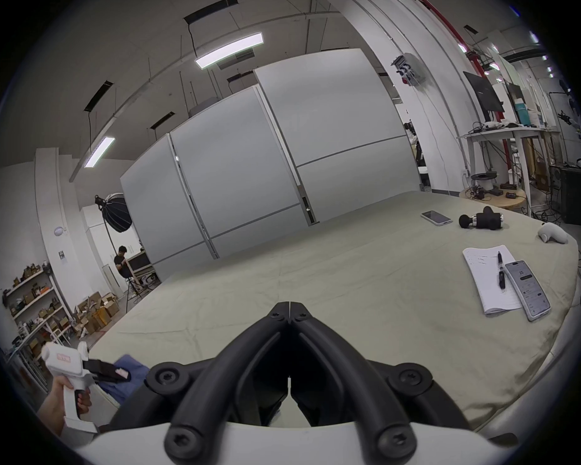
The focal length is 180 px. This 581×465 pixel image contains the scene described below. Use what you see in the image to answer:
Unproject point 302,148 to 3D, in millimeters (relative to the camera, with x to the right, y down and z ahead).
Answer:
(107, -715, 1408)

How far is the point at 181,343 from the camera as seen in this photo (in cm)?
40.9

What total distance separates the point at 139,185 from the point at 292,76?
1.988 m

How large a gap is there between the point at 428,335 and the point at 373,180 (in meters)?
1.495

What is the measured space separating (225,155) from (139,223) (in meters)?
1.365

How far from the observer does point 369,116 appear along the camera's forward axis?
4.288 ft

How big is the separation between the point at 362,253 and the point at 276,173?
1142 millimetres

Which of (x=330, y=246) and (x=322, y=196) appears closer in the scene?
(x=330, y=246)

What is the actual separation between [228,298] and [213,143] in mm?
1427

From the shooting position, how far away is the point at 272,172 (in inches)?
58.16

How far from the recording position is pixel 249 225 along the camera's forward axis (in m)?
1.601

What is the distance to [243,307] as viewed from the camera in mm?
516

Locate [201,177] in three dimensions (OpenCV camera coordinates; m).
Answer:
(-0.840, -0.524, 1.494)

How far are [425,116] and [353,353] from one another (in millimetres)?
2582

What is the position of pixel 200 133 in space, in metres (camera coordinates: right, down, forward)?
(-0.866, -0.952, 1.387)

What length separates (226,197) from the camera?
1538 millimetres

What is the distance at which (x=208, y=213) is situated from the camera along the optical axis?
5.177 feet

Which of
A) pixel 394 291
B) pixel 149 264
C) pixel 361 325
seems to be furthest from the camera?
pixel 149 264

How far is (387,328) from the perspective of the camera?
0.272m

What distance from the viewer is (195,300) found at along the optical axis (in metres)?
0.669

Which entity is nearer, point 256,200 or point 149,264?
point 256,200

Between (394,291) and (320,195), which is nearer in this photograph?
(394,291)

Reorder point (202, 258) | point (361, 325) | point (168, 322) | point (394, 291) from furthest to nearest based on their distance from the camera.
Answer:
point (202, 258) → point (168, 322) → point (394, 291) → point (361, 325)
